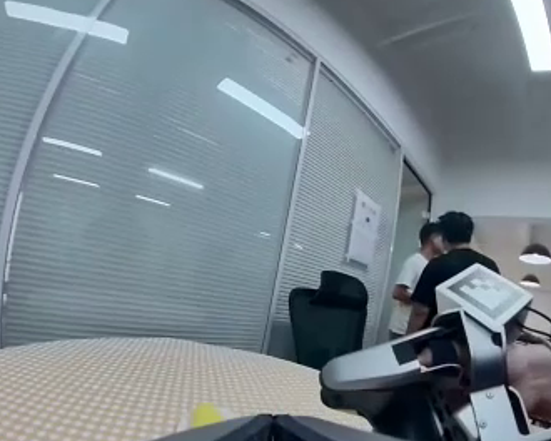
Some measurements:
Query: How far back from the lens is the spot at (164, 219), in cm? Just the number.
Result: 86.6
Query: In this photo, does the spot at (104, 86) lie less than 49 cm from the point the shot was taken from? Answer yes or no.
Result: No
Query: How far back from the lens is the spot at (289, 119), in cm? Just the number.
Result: 129.7
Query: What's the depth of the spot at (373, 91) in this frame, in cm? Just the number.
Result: 186.6
